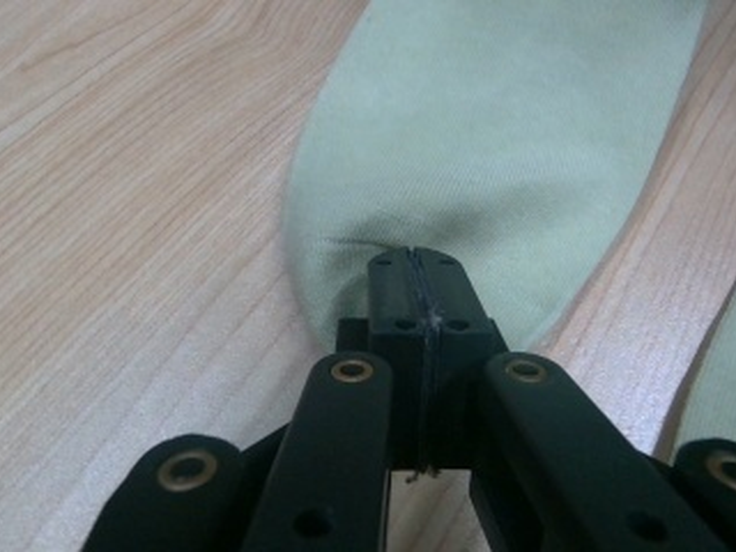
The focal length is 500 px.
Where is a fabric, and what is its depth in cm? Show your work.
Location: (484, 132)
Opposite edges: (293, 173), (647, 173)
Apparent size = 647 - 293 = 354 px
Actual size ≈ 8.5 cm
Depth = focal length · actual size / apparent size = 500 · 8.5 / 354 = 12.0 cm
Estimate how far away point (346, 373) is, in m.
0.07
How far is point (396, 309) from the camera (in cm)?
8.0
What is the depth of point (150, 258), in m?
0.12
